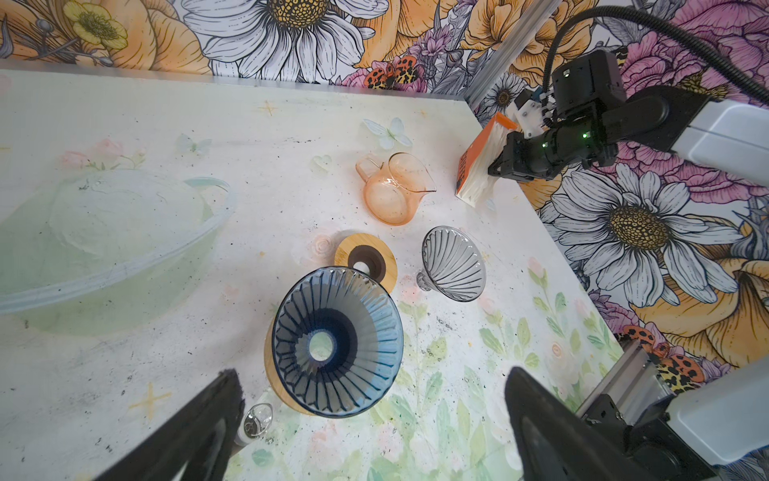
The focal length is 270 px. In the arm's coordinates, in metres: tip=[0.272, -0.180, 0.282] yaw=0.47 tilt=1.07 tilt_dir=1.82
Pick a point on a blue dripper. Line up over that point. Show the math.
Blue dripper: pixel (337, 341)
Going straight down, the gripper lands at: (313, 399)
Gap right in the image ≈ 0.029 m
Gap up in the image ≈ 0.047 m
Image right, in the arm's axes = (cos(yaw), sin(yaw)) = (cos(0.47), sin(0.47)) = (0.892, 0.453)
Image up, in the arm's axes = (-sin(yaw), cos(yaw)) = (-0.453, 0.892)
Move = gap right * image right + gap up * image up = 0.029 * (0.892, 0.453) + 0.047 * (-0.453, 0.892) = (0.005, 0.055) m
Target = tip + move = (0.272, -0.180) + (0.005, 0.055) = (0.277, -0.125) m
Length of the move = sqrt(0.005^2 + 0.055^2) = 0.055 m
Lined up to begin with (within 0.02 m)? 0.055 >= 0.02, so no
